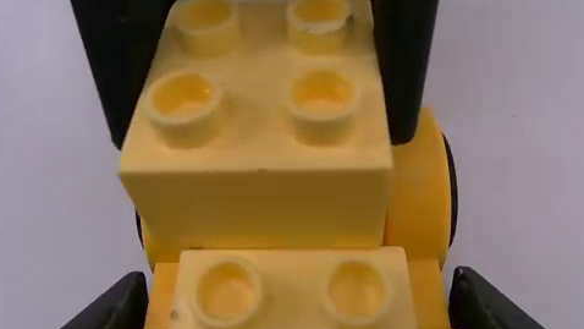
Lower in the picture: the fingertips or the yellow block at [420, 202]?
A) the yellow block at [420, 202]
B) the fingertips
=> B) the fingertips
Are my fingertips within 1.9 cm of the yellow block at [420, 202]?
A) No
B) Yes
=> A) No
